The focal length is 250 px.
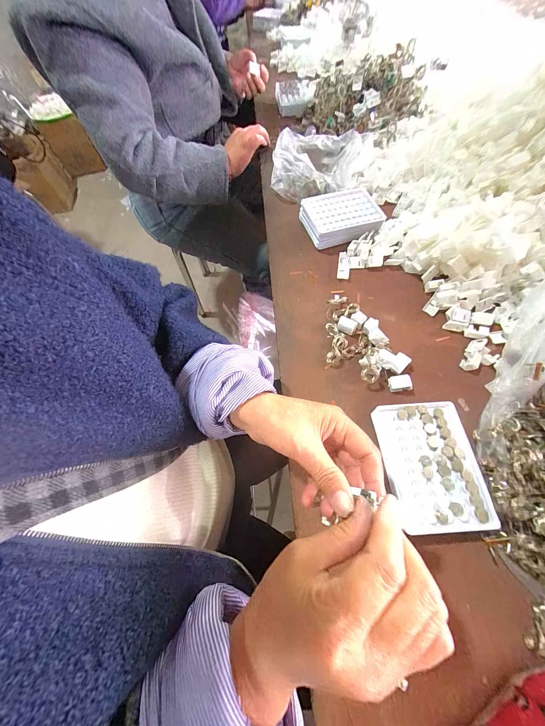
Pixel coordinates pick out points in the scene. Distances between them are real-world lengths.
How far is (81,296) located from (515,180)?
2.052ft

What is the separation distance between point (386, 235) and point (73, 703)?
0.603 meters

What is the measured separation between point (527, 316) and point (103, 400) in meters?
0.483

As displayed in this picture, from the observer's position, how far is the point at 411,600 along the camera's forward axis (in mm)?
131

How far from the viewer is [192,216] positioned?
2.303 feet

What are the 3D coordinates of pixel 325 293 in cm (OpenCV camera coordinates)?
(9.1, -11.8, 42.0)

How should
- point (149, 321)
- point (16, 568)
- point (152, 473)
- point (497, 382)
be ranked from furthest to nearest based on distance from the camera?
point (497, 382) → point (149, 321) → point (152, 473) → point (16, 568)

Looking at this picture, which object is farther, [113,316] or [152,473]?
[152,473]

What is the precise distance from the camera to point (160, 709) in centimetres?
16.0

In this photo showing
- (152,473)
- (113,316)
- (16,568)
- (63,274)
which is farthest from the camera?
(152,473)

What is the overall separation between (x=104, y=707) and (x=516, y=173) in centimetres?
75.0

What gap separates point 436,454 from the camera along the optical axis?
0.911 feet

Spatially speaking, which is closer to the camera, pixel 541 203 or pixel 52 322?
pixel 52 322

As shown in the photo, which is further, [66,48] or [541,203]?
[66,48]

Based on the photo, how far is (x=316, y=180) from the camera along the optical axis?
1.605 feet

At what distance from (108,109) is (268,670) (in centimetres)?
81.1

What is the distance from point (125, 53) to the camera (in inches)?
18.43

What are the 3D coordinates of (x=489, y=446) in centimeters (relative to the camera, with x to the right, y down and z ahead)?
(26.0, 10.0, 29.6)

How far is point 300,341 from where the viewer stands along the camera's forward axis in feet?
1.260

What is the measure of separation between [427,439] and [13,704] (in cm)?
35.9

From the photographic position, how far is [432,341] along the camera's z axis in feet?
1.233

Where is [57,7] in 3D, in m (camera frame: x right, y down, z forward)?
(-0.357, -0.589, 0.409)

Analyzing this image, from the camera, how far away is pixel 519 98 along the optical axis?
1.367ft
